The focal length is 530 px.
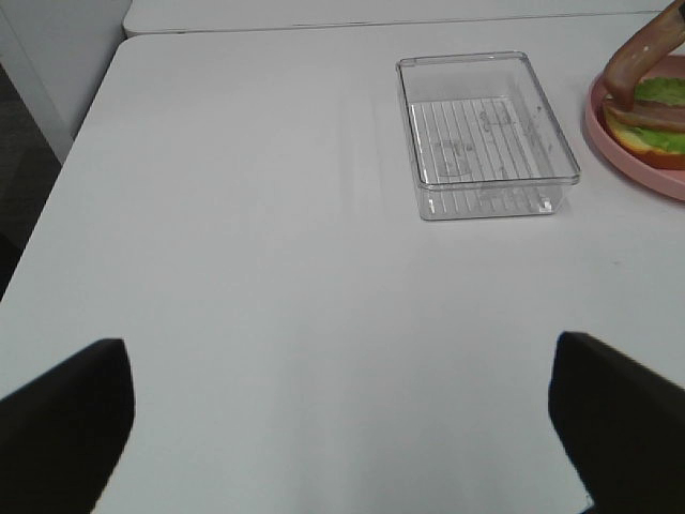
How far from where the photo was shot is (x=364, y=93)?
596mm

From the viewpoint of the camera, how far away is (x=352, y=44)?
0.662m

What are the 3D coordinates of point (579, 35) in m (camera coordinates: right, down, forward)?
(0.294, -0.243, 0.656)

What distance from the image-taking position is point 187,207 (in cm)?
49.0

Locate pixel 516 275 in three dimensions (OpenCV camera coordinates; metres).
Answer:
(0.143, 0.035, 0.431)

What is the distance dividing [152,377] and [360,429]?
15.3 centimetres

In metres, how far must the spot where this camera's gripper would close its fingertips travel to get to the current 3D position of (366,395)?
0.261

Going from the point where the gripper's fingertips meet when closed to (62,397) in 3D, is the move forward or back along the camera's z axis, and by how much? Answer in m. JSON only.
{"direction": "back", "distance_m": 0.028}

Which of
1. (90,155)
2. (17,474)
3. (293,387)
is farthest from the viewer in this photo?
(90,155)

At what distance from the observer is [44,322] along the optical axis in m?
0.415

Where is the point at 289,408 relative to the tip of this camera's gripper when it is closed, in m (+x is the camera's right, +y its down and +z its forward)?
(-0.035, 0.089, 0.243)

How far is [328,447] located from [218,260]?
182 mm

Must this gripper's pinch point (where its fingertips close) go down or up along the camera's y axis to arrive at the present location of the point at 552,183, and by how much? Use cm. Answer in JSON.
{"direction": "up", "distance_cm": 7.3}

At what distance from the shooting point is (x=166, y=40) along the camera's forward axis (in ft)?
2.235

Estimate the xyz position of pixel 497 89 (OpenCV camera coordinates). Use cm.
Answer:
(17.0, -15.6, 57.7)

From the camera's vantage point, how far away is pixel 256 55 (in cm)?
65.2

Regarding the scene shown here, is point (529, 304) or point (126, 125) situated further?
point (126, 125)

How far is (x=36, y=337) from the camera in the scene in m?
0.406

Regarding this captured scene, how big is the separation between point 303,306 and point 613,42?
0.515 m

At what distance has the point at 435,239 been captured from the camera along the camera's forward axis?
0.458 meters

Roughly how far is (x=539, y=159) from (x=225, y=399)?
0.360m

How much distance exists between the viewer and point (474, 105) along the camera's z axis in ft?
1.889

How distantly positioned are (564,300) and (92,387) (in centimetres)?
38.4

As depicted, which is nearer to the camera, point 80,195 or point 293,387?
point 293,387

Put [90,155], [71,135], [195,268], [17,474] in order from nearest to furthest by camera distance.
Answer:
[17,474] → [195,268] → [90,155] → [71,135]

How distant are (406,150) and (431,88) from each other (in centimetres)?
8.7
